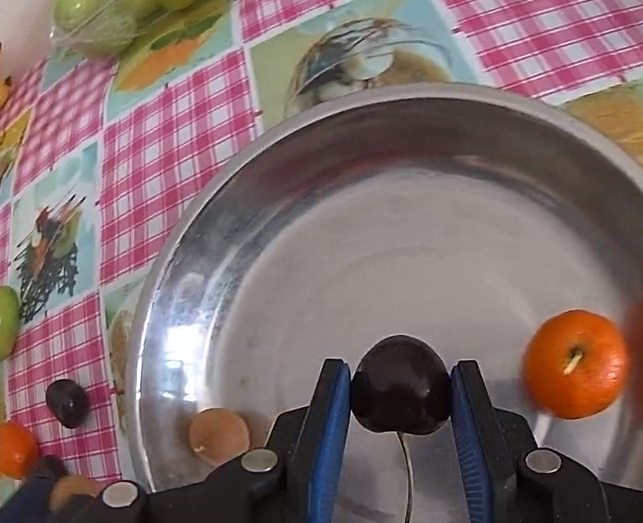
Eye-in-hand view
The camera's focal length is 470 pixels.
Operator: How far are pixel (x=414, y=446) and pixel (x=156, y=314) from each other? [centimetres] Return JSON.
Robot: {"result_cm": 12.4}
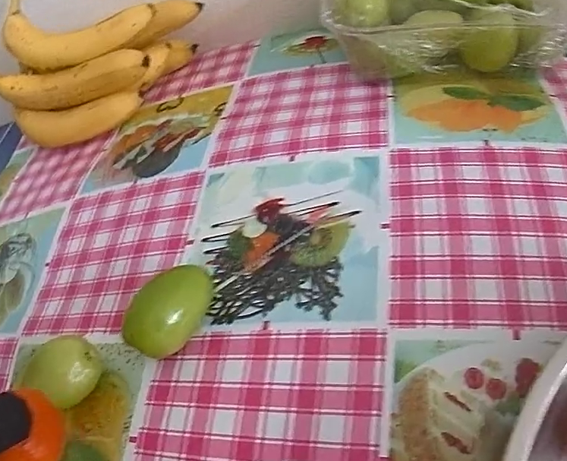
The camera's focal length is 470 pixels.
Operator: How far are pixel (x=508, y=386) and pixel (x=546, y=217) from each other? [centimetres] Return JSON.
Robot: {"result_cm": 10.2}
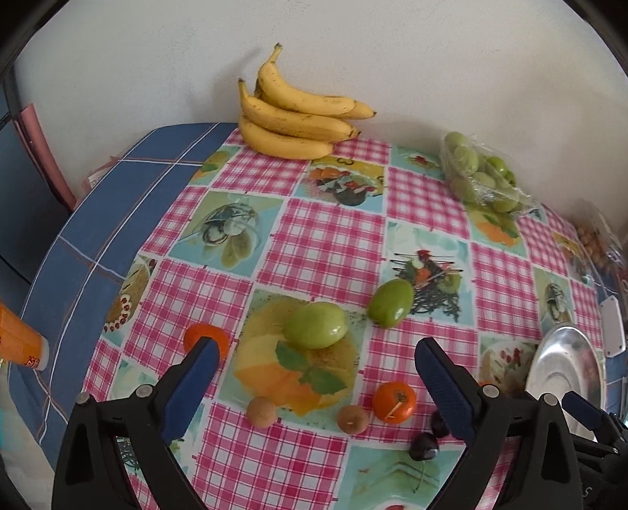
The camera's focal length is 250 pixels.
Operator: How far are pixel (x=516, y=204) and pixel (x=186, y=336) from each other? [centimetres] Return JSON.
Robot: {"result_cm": 47.2}
